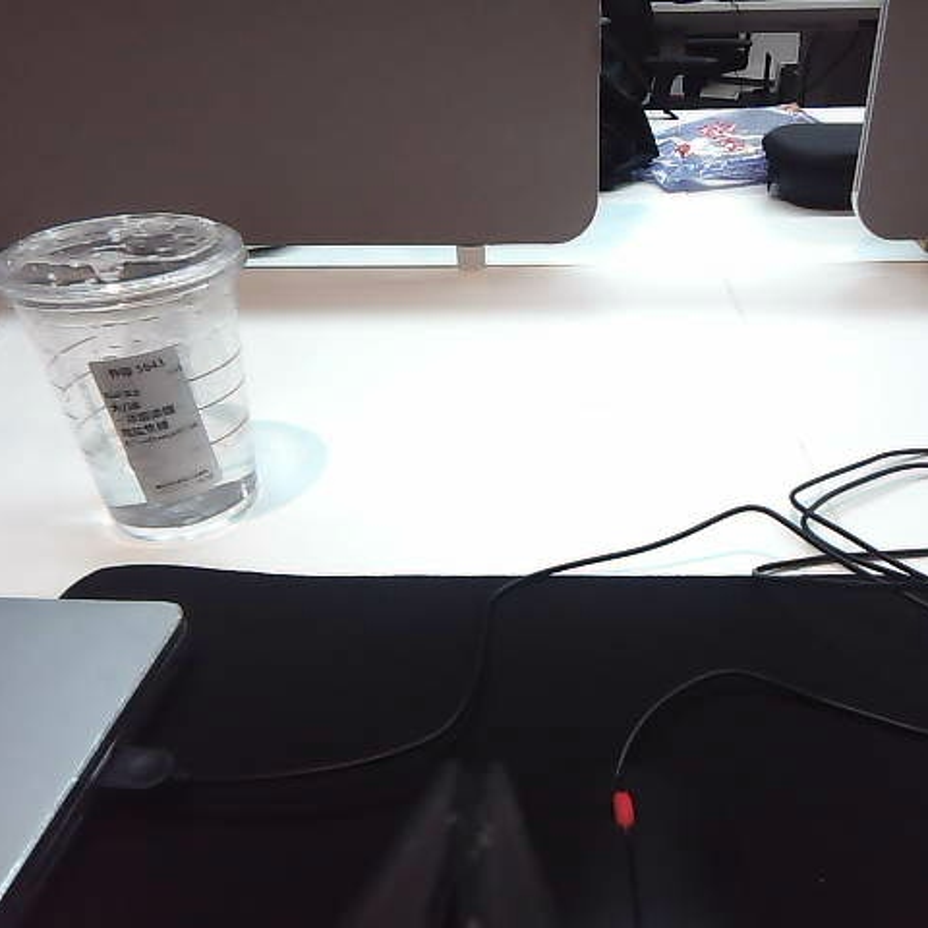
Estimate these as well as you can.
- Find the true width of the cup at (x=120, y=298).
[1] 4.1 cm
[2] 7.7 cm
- [2]
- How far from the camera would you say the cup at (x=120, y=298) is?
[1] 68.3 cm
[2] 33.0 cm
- [2]
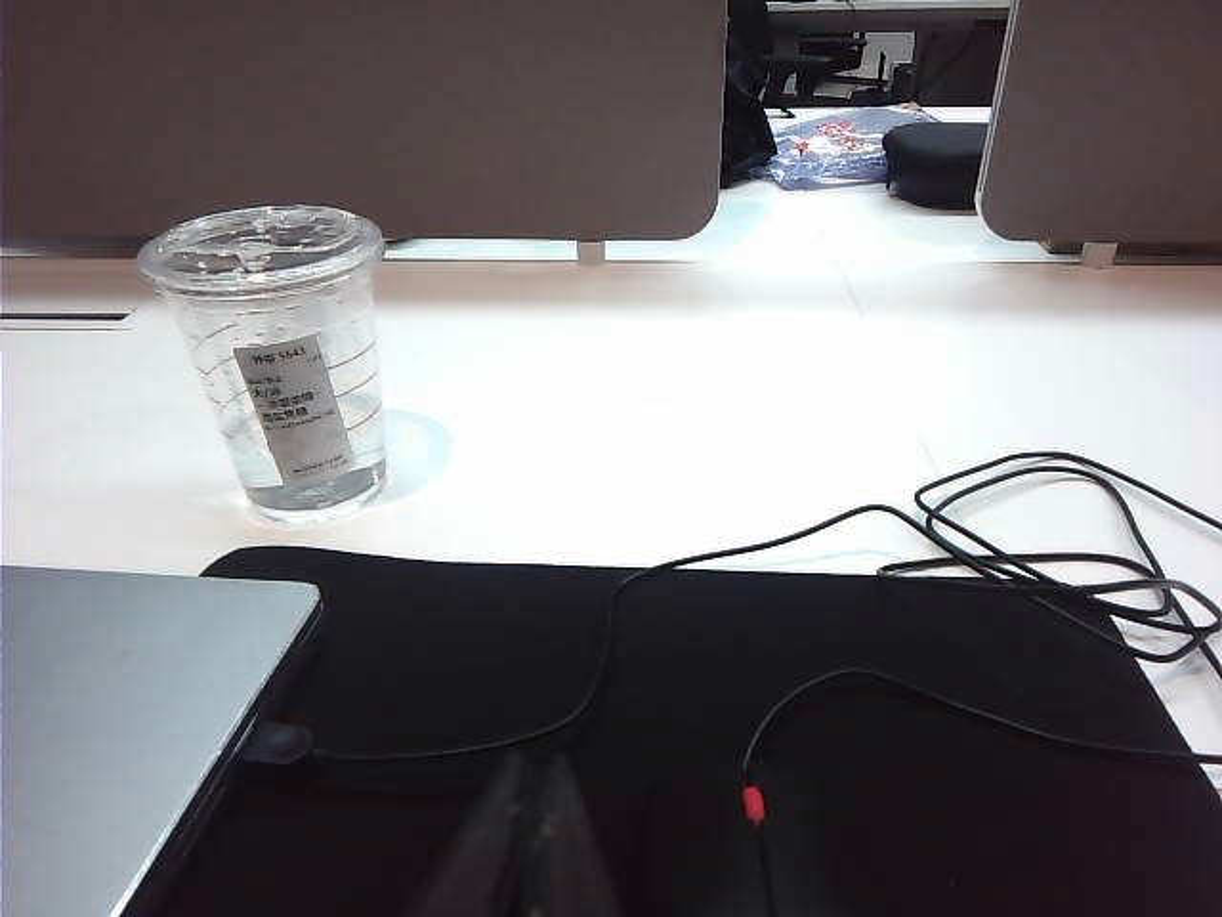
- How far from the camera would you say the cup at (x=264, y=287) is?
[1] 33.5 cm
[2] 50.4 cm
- [1]
